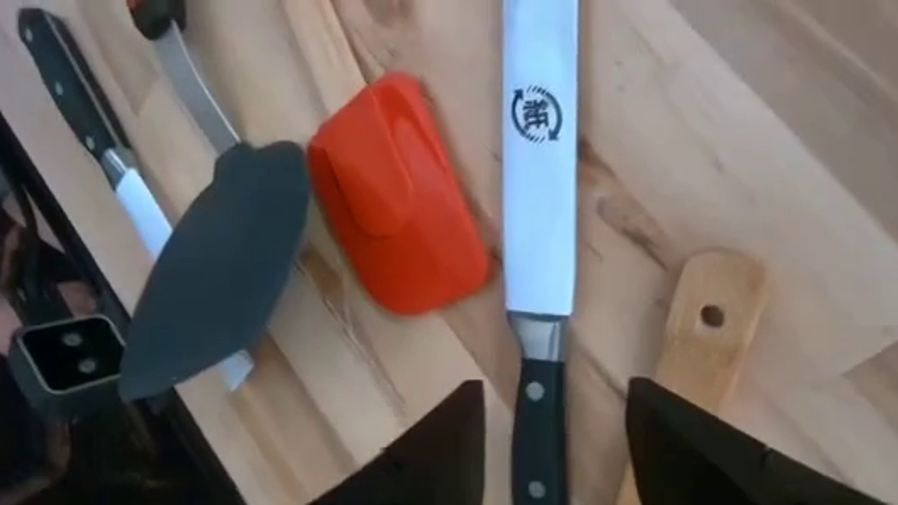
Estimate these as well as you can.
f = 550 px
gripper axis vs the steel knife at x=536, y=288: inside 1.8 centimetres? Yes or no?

yes

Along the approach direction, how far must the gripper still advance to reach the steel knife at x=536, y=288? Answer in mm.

Roughly 89 millimetres.

